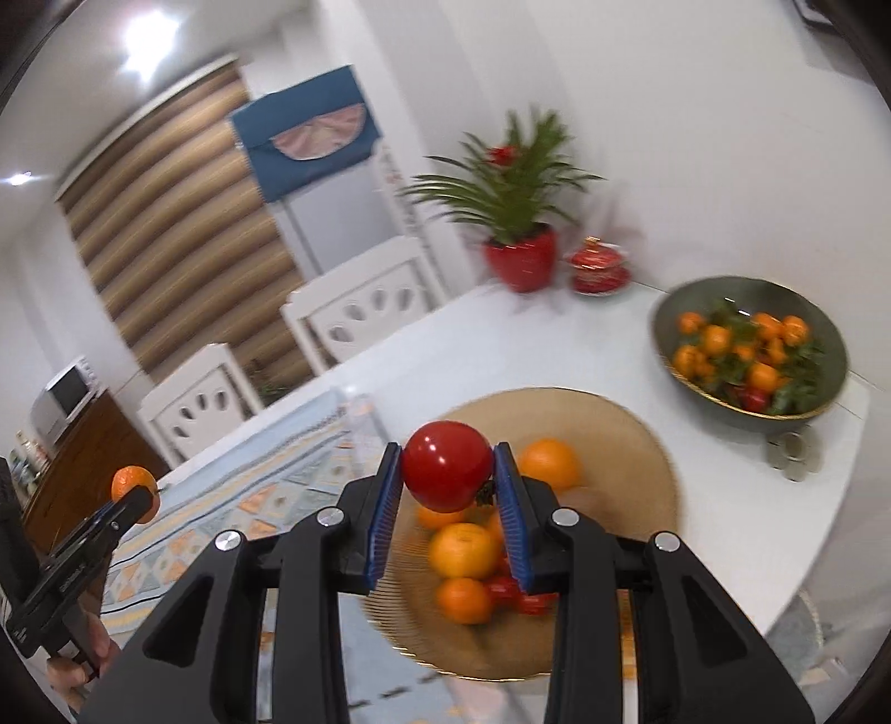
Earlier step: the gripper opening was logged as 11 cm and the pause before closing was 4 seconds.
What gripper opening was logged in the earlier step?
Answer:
11 cm
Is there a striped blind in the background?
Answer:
Yes, a brown and tan striped blind hangs in the background.
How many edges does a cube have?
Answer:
Twelve edges
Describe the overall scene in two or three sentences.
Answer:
A white table in a home holds bowls of fruit, a plant and a patterned cloth, with white chairs along its far side. Black gripper jaws in the foreground are closed around something round and red. Another gripper, held by a hand, is at the left with a round orange fruit at its tip.
How wide is the glossy red tomato located at <446, 464>, for grasping purposes? I need it in meters.
Answer:
0.030 m
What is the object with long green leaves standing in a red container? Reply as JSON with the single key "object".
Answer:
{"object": "potted plant"}
